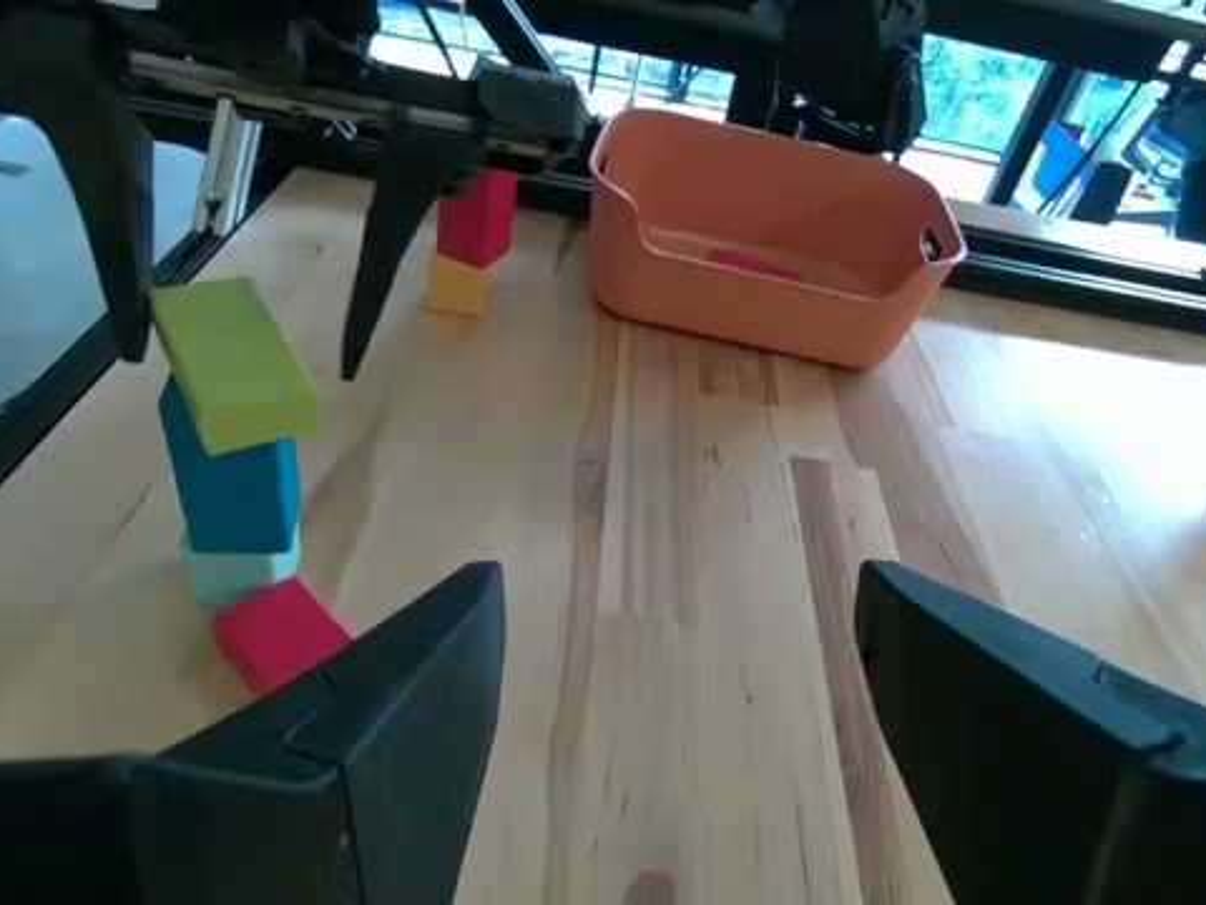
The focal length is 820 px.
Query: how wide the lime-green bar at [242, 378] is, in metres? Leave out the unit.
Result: 0.029
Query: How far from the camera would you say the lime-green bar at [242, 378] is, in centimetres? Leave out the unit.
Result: 21.1
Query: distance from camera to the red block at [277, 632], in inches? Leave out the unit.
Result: 10.2
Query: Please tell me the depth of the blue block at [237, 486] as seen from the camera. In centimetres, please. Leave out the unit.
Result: 24.0
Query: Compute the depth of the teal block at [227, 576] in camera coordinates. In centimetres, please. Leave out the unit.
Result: 26.8
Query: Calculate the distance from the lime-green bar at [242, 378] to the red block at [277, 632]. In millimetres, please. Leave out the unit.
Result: 91
